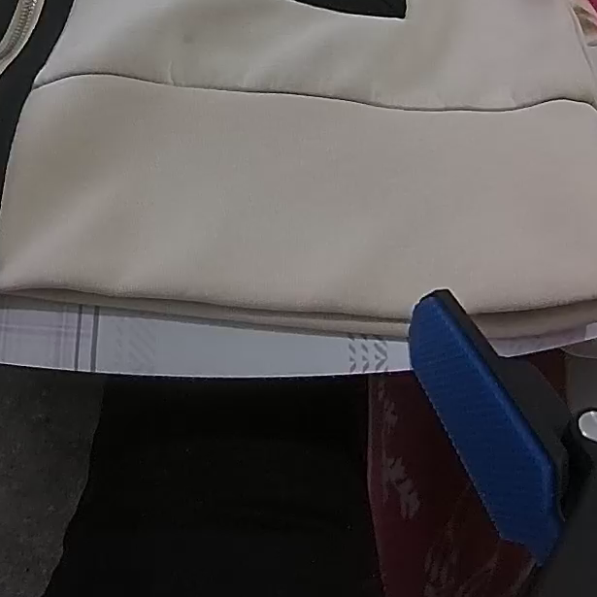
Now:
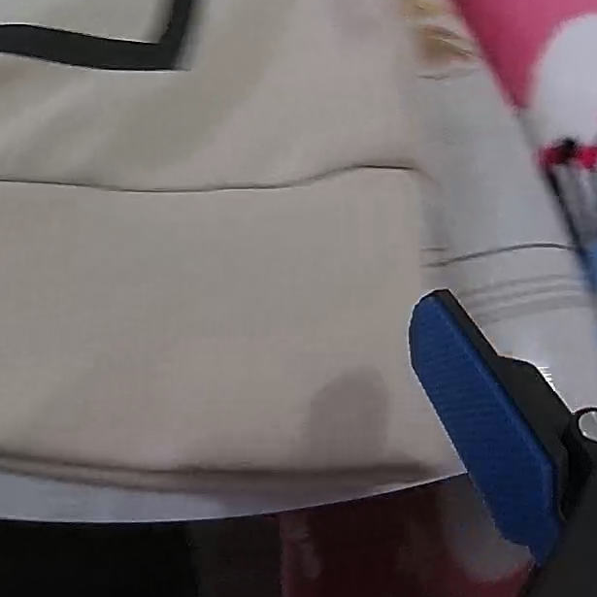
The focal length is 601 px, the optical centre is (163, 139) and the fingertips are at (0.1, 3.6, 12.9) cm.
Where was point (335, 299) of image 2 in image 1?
[552, 191]
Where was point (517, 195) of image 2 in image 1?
out of view
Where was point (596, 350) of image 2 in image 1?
out of view
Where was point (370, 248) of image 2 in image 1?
[574, 158]
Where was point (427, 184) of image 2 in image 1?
out of view
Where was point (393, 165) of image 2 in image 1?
[583, 100]
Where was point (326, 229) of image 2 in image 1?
[538, 142]
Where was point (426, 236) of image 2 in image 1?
out of view
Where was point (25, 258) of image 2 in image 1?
[313, 155]
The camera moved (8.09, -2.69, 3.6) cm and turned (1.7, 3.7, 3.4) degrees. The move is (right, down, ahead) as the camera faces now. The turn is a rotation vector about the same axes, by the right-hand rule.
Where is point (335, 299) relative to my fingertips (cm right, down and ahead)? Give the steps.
In image 1: (552, 191)
Lens distortion: too large to triangulate
Depth by eye ≈ 15.4 cm
Right of the camera ≈ 4.7 cm
Down from the camera ≈ 4.3 cm
Offset = (right, down, depth) - fingertips = (4.7, 4.3, 15.4) - (0.1, 3.6, 12.9) = (4.6, 0.7, 2.5) cm
Is that point where the fingertips would close? no
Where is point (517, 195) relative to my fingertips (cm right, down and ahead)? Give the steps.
In image 1: out of view, so can't triangulate
Depth by eye ≈ 17.8 cm
Right of the camera ≈ 12.1 cm
Down from the camera ≈ 1.9 cm
Offset = (right, down, depth) - fingertips = (12.1, 1.9, 17.8) - (0.1, 3.6, 12.9) = (12.0, -1.7, 4.9) cm
Is that point where the fingertips would close? no
